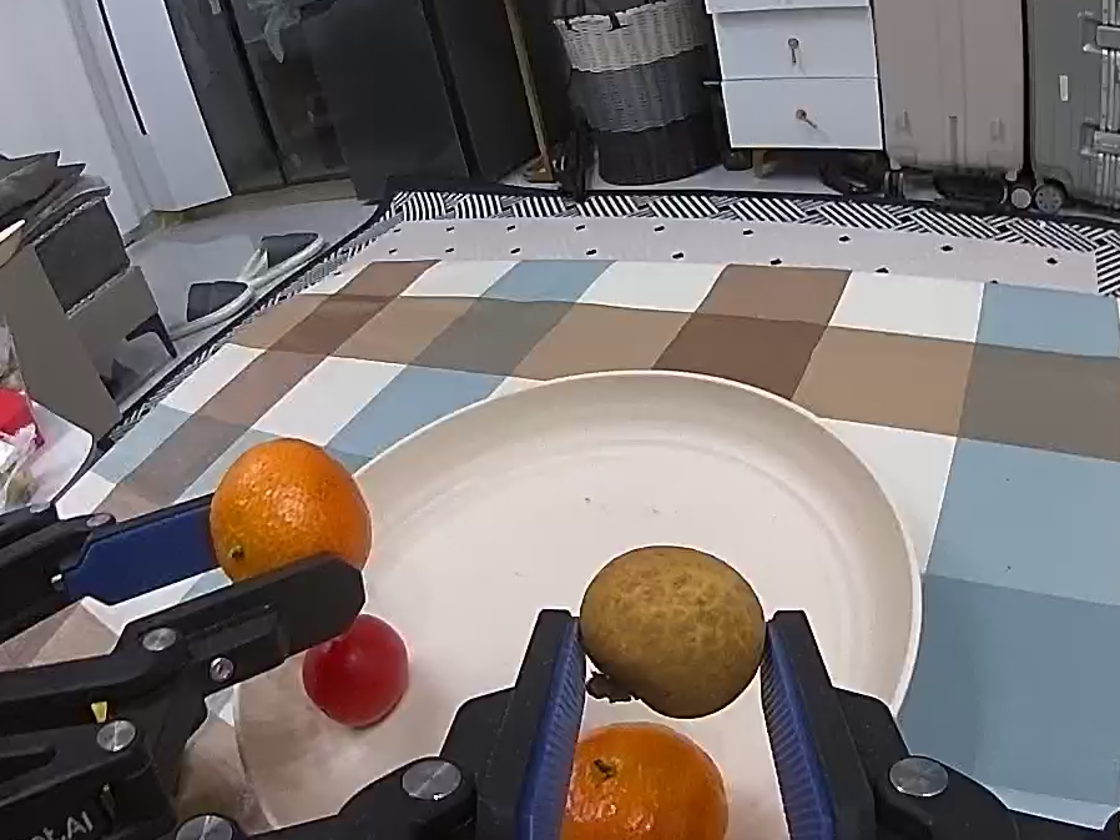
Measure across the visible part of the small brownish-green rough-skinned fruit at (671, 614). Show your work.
True span ~ 3.0 cm
Edge pixels: (671, 546), (671, 717)
Apparent span = 717 - 546 = 171 px
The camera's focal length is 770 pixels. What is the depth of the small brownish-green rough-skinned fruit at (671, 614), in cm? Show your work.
Distance from the camera = focal length * true span / apparent span = 770 * 3.0 / 171 = 13.5 cm
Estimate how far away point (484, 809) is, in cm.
7.6
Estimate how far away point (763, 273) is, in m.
0.414
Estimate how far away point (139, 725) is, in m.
0.106
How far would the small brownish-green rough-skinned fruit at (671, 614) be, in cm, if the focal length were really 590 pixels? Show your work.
Distance from the camera = focal length * true span / apparent span = 590 * 3.0 / 171 = 10.4 cm
